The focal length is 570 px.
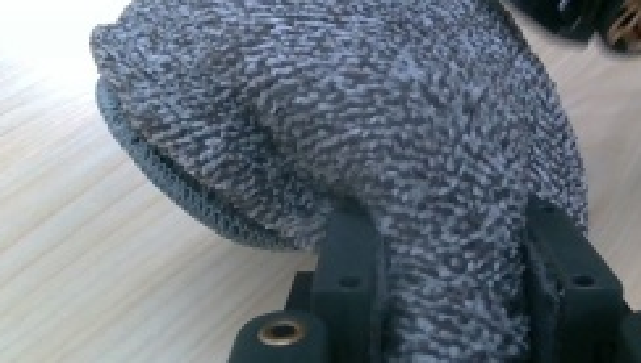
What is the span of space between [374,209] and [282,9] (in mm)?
38

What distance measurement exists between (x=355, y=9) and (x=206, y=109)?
3.0cm

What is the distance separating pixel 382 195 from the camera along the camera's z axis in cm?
8.7

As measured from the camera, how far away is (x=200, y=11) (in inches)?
4.06

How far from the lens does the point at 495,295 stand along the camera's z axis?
0.080 m

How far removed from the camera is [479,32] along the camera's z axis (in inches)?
3.97

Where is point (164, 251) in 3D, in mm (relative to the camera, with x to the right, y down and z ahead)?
(-54, 25, 209)

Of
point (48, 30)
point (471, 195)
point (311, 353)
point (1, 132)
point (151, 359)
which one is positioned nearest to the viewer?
point (311, 353)

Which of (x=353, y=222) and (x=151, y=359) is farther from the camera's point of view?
(x=151, y=359)

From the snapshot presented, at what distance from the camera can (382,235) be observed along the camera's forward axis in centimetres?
8.6

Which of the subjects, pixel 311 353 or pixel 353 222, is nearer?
pixel 311 353

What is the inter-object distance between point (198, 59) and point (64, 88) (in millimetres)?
177

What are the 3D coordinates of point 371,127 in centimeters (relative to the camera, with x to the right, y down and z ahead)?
(0.8, -0.8, 8.8)

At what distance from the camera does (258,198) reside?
101 mm

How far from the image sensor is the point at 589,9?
10.5 centimetres

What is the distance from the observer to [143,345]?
0.619ft

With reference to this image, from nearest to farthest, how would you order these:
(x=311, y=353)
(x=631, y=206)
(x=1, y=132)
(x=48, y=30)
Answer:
(x=311, y=353) < (x=631, y=206) < (x=1, y=132) < (x=48, y=30)

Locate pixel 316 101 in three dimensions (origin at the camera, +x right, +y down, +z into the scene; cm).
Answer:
(0.0, -1.2, 9.0)

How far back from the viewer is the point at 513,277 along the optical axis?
83 mm

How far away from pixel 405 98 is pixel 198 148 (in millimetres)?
36

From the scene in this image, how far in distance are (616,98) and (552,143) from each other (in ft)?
0.580

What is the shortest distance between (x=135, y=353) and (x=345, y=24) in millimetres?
137
